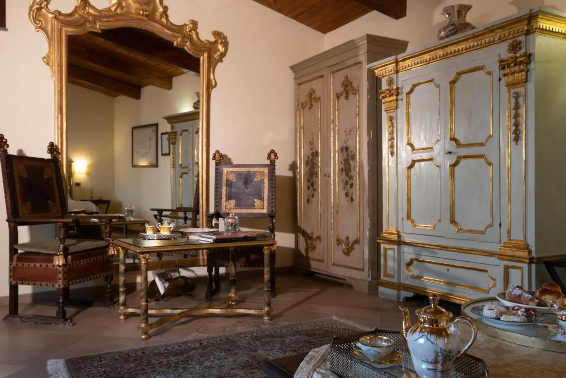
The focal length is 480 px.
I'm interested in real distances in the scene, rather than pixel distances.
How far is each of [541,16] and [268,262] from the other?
2334 mm

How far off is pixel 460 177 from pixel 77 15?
3.46m

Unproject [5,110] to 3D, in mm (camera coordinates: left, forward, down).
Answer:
(2263, 3835, -642)

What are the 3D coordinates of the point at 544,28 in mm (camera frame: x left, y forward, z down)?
(-1641, 3038, -1003)

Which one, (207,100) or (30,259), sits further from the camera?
(207,100)

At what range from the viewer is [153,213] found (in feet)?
14.7

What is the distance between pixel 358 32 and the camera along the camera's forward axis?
16.8 feet

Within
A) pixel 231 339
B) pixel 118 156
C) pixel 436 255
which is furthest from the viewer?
pixel 118 156

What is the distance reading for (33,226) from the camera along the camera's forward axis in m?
3.89

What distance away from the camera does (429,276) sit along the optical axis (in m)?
3.72

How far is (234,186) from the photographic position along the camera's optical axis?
445cm

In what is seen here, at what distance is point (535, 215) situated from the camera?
9.87 ft

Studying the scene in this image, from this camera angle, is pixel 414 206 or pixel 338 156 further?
pixel 338 156

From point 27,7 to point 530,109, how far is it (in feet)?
12.9

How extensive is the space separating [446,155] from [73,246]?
2.82 m

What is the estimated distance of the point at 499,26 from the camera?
319cm

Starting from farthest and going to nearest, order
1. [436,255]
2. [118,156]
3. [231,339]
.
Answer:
[118,156] > [436,255] > [231,339]

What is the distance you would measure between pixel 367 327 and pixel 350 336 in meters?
2.02

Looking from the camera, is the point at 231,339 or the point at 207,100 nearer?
the point at 231,339

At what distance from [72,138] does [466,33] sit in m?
3.28

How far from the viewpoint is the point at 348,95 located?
4.57 meters

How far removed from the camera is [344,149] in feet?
15.2

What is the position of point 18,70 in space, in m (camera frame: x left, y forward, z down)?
(2.19, 3.90, -0.98)
